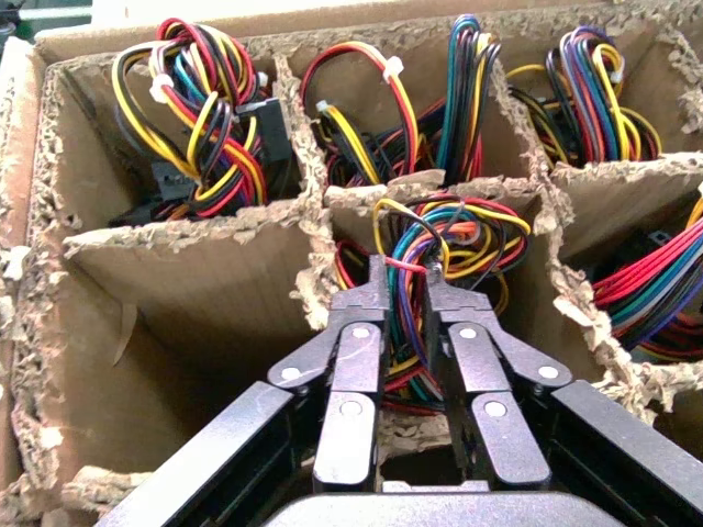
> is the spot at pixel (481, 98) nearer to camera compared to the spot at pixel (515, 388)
no
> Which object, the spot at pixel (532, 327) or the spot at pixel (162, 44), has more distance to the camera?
the spot at pixel (532, 327)
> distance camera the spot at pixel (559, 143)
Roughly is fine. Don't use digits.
two hundred twelve millimetres
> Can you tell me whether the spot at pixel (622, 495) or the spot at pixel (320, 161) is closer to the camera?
the spot at pixel (622, 495)
